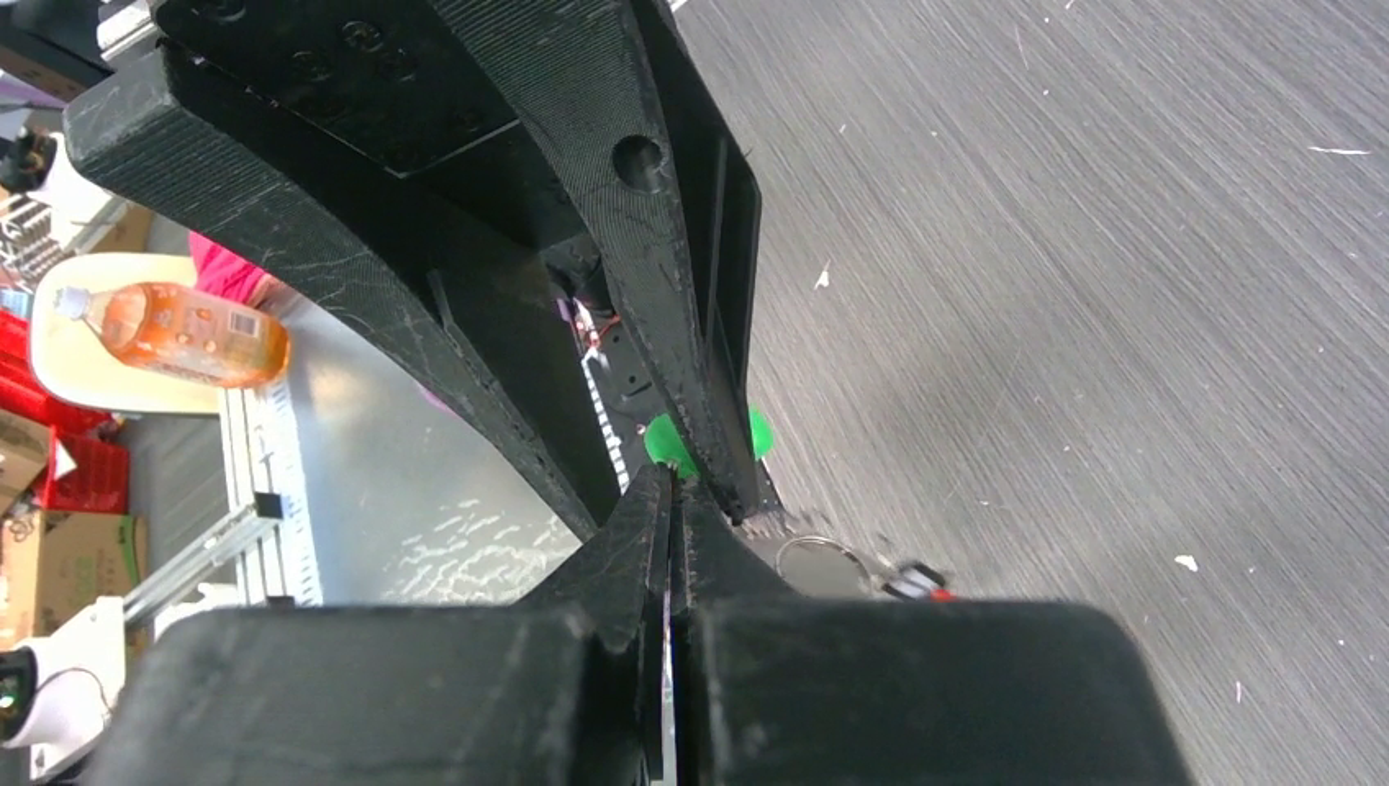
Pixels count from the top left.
<question>I'm curious how wide the bottle is.
[1] 88 millimeters
[2] 49 millimeters</question>
<answer>1</answer>
